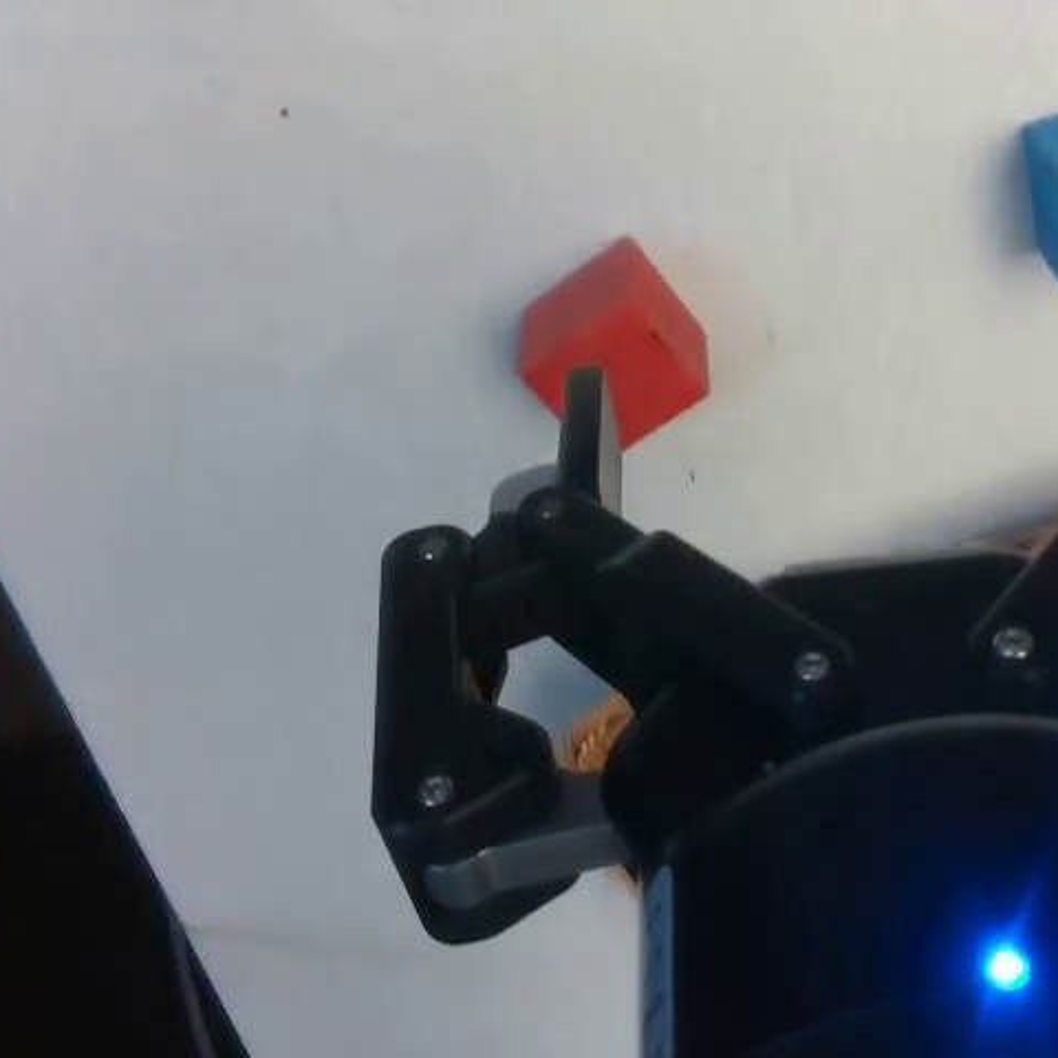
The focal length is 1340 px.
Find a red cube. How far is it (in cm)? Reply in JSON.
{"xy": [613, 314], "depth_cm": 45.1}
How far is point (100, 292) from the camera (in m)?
0.49
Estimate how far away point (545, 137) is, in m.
0.47
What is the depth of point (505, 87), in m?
0.46
